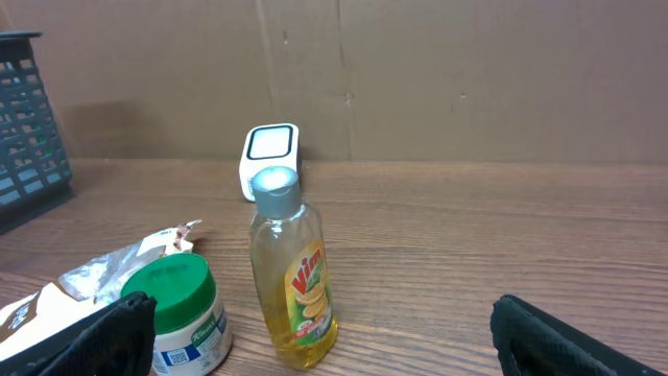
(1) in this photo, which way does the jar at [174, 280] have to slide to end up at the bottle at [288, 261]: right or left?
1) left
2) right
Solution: 2
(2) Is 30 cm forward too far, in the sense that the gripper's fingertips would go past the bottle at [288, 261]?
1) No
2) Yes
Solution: 2
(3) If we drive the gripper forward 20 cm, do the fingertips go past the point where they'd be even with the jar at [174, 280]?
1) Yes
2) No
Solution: 1
